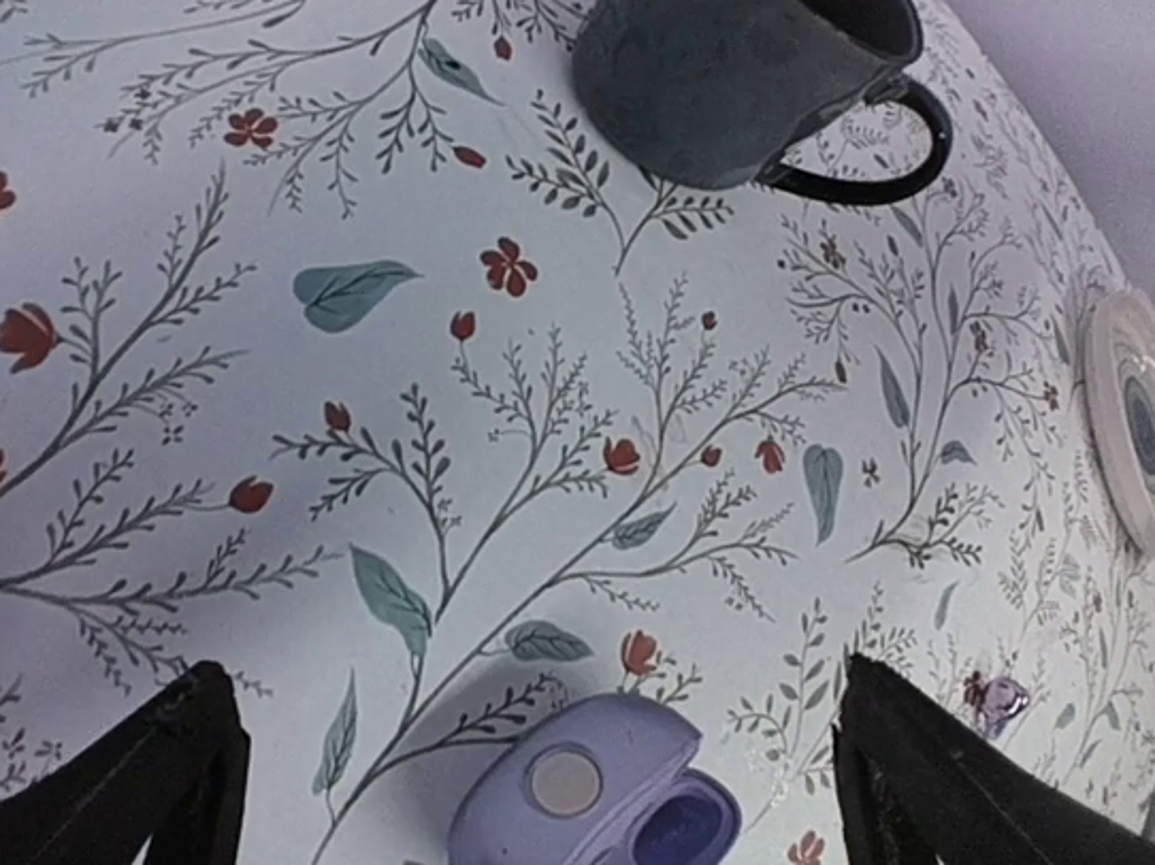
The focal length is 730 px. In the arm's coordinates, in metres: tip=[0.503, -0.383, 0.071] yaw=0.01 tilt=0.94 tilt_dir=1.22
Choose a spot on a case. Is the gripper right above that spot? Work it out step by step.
Case: at (597, 802)
Where the gripper would land: (410, 683)
Error right in the image: about 0.031 m
Error up in the image: about -0.024 m
Image right, in the arm's axes = (cos(yaw), sin(yaw)) = (cos(0.01), sin(0.01)) = (1.000, 0.010)
Image up, in the arm's axes = (-sin(yaw), cos(yaw)) = (-0.010, 1.000)
Move = error right * image right + error up * image up = 0.031 * (1.000, 0.010) + (-0.024) * (-0.010, 1.000) = (0.031, -0.024) m
Goal = tip + move = (0.503, -0.383) + (0.031, -0.024) = (0.534, -0.407) m
Length of the move = sqrt(0.031^2 + (-0.024)^2) = 0.039 m
Lined up (within 0.02 m)? 0.039 >= 0.02, so no
